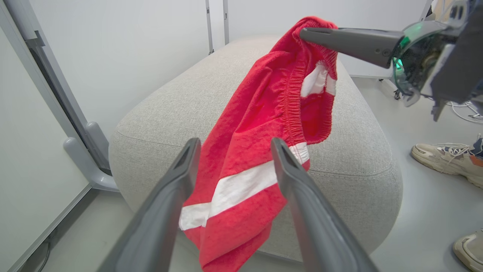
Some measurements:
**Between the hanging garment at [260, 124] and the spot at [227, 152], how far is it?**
approx. 46 millimeters

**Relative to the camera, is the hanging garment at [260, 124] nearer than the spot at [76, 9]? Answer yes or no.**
yes

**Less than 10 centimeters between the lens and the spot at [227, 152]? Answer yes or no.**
no

